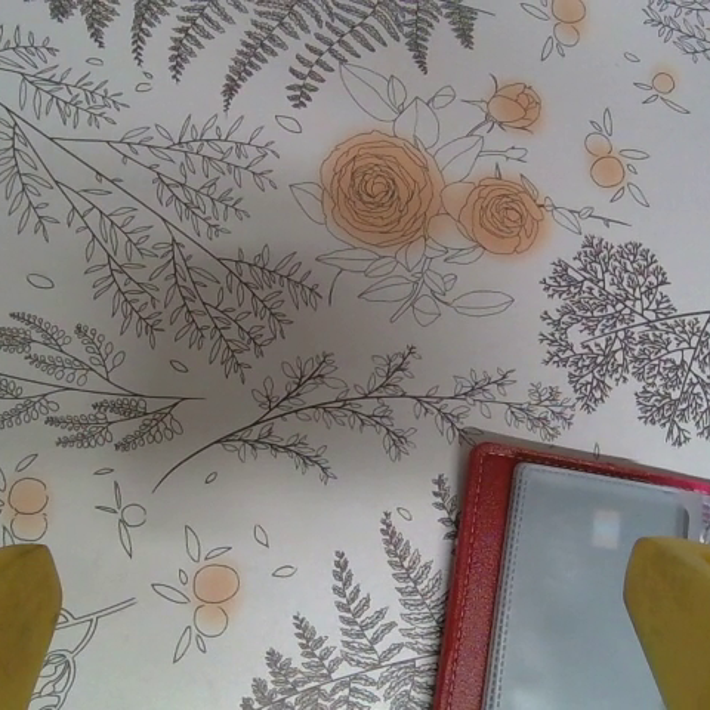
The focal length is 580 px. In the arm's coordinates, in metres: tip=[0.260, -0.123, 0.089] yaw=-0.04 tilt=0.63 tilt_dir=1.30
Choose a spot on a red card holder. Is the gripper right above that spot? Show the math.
Red card holder: at (479, 553)
Where the gripper would land: (299, 514)
Error right in the picture ~ 0.053 m
Error up in the picture ~ -0.012 m
Picture right, in the arm's axes = (cos(yaw), sin(yaw)) = (cos(-0.04), sin(-0.04)) = (0.999, -0.040)
Picture up, in the arm's axes = (-sin(yaw), cos(yaw)) = (0.040, 0.999)
Move = error right * picture right + error up * picture up = 0.053 * (0.999, -0.040) + (-0.012) * (0.040, 0.999) = (0.052, -0.014) m
Goal = tip + move = (0.260, -0.123) + (0.052, -0.014) = (0.312, -0.137) m
Length of the move = sqrt(0.052**2 + (-0.014)**2) = 0.054 m
Lined up (within 0.02 m)? 0.054 >= 0.02, so no
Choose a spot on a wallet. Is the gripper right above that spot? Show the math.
Wallet: at (539, 627)
Where the gripper would land: (299, 514)
Error right in the picture ~ 0.071 m
Error up in the picture ~ -0.035 m
Picture right, in the arm's axes = (cos(yaw), sin(yaw)) = (cos(-0.04), sin(-0.04)) = (0.999, -0.040)
Picture up, in the arm's axes = (-sin(yaw), cos(yaw)) = (0.040, 0.999)
Move = error right * picture right + error up * picture up = 0.071 * (0.999, -0.040) + (-0.035) * (0.040, 0.999) = (0.070, -0.038) m
Goal = tip + move = (0.260, -0.123) + (0.070, -0.038) = (0.330, -0.161) m
Length of the move = sqrt(0.070**2 + (-0.038)**2) = 0.080 m
Lined up (within 0.02 m)? 0.080 >= 0.02, so no
